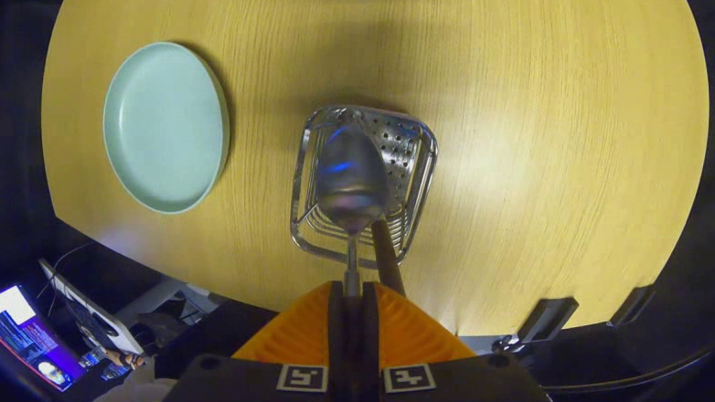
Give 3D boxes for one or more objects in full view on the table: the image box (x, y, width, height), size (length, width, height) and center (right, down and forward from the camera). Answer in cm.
light blue plate: [103, 42, 126, 172], [22.2, 19.7, 2.4], [-22.6, -8.3, 27.6] cm

